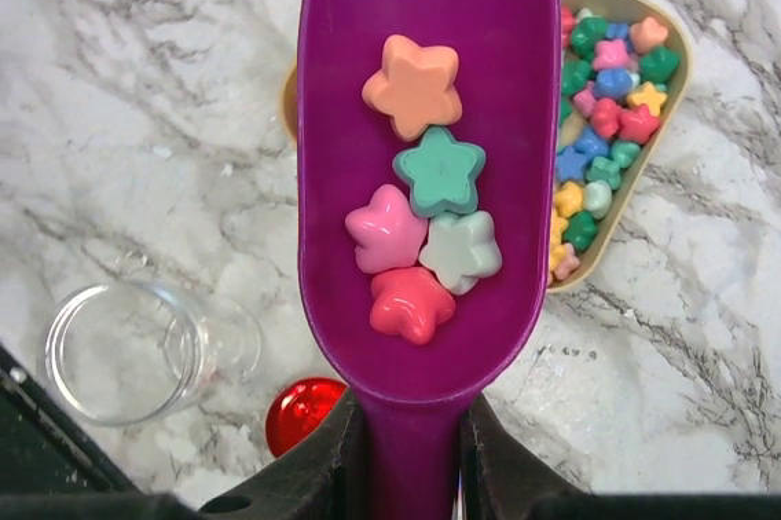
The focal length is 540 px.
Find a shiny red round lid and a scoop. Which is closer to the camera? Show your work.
Shiny red round lid: at (307, 401), depth ≈ 33.9 cm
Scoop: at (414, 390), depth ≈ 12.4 cm
Compare the depths: 12.4 < 33.9
Closer to the camera: scoop
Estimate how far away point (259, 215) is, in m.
0.344
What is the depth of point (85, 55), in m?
0.336
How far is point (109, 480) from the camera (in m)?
0.337
